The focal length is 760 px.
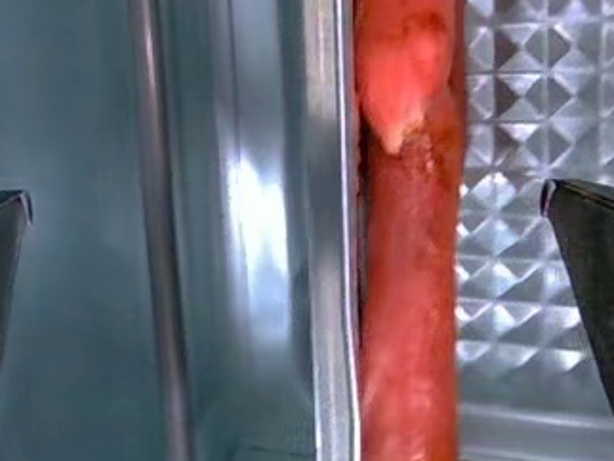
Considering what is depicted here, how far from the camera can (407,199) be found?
0.384 feet

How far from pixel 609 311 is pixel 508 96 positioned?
16.6cm

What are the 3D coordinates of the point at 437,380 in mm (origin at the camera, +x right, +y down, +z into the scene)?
(20, 23, 125)

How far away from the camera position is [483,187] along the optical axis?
25.5 cm

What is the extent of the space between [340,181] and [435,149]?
0.02 meters

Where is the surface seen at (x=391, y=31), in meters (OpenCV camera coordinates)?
(0.012, -0.029, 0.109)

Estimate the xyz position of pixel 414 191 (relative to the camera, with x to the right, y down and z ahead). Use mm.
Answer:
(16, -6, 117)

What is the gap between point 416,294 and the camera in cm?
12.0

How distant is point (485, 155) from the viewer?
253mm

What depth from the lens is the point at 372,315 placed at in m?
0.12

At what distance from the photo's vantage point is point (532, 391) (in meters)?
0.27

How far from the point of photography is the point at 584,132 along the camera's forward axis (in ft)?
0.81

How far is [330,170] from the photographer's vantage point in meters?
0.11

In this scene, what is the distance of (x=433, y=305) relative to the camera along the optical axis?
0.12 metres
